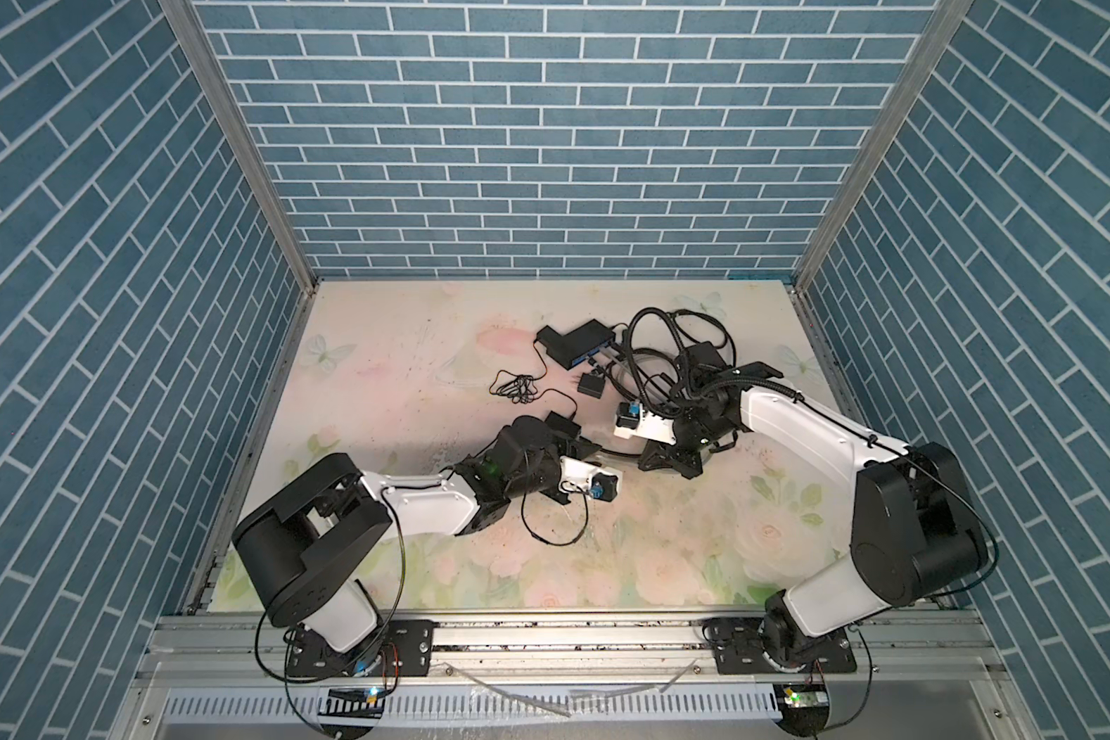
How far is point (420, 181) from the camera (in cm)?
107.1
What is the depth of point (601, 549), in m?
0.848
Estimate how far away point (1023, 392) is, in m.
0.707
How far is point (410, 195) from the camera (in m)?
1.101
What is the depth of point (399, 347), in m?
1.117
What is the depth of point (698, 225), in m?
1.160
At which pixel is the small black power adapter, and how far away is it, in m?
(591, 384), 1.037 m
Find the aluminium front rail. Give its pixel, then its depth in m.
(597, 651), 0.765 m
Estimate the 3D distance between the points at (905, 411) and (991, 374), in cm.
19.2
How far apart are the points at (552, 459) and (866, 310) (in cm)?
73.9
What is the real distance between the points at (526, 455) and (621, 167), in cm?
64.3
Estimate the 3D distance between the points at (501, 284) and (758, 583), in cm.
79.3
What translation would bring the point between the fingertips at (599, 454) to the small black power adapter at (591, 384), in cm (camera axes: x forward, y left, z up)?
19.1, -0.7, 9.4
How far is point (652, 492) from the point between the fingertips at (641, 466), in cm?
9.0
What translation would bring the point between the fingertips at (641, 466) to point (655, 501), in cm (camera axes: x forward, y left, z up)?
4.8, -3.4, -7.4
